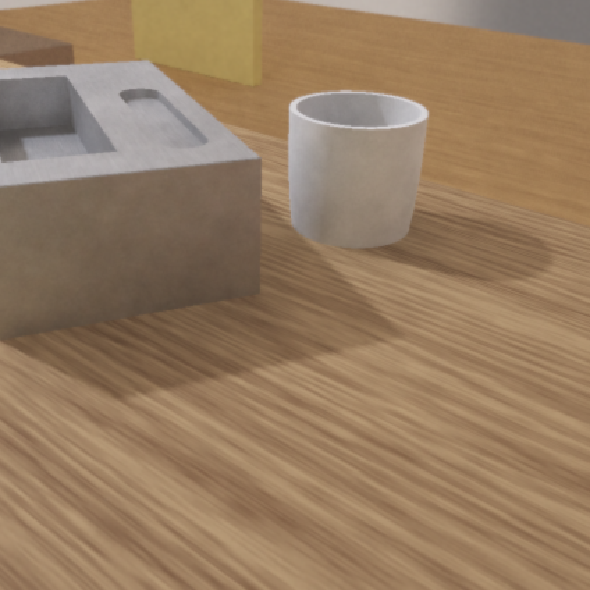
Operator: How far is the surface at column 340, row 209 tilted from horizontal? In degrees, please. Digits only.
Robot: 87
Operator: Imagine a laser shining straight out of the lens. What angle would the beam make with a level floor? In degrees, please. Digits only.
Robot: 29
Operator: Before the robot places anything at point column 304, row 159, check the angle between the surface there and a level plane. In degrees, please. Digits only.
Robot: 89
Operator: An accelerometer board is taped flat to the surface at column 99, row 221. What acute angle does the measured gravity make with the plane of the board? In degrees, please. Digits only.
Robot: 0
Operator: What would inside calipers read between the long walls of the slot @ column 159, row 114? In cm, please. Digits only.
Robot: 2.3
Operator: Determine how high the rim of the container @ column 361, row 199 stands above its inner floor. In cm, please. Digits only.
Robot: 5.9
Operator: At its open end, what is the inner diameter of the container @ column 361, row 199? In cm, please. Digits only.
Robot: 6.7
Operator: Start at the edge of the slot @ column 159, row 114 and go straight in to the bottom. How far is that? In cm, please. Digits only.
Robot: 0.5
